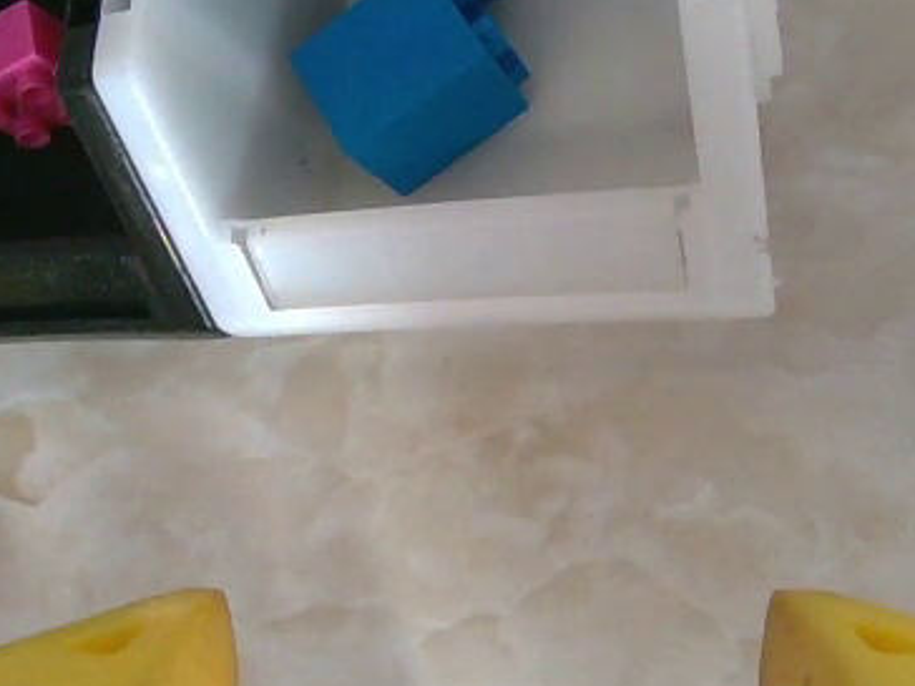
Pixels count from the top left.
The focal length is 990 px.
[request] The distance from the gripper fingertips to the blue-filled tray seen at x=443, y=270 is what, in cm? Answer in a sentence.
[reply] The straight-line distance between the gripper tips and the blue-filled tray seen at x=443, y=270 is 11.1 cm.
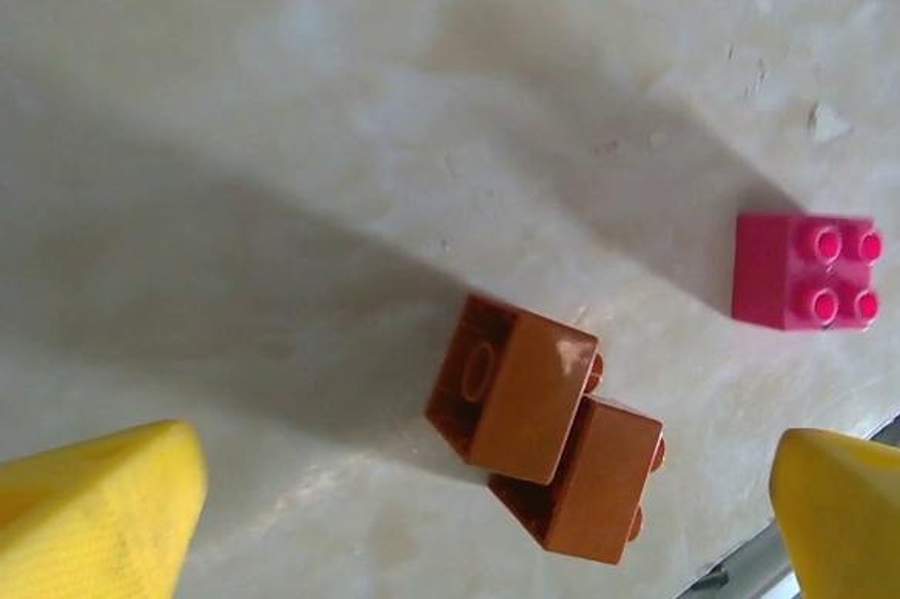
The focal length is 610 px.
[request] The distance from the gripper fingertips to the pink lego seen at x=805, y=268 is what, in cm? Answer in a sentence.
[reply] The straight-line distance between the gripper tips and the pink lego seen at x=805, y=268 is 11.0 cm.
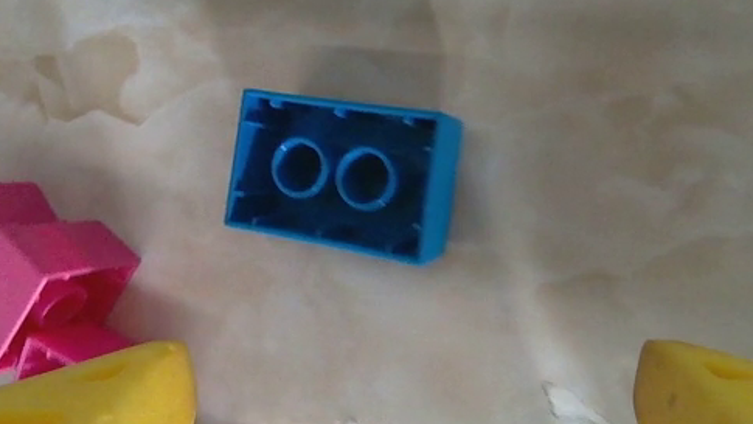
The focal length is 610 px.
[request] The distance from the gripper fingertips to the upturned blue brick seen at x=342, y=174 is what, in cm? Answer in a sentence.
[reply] The straight-line distance between the gripper tips and the upturned blue brick seen at x=342, y=174 is 5.0 cm.
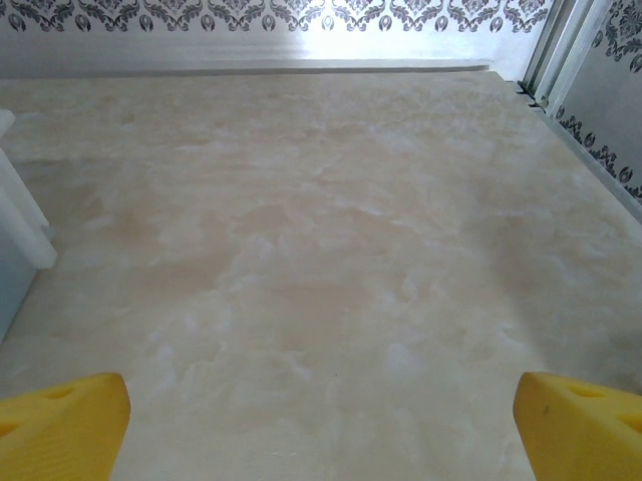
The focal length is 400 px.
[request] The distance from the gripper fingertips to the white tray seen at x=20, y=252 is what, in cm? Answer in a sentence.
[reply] The straight-line distance between the gripper tips and the white tray seen at x=20, y=252 is 19.1 cm.
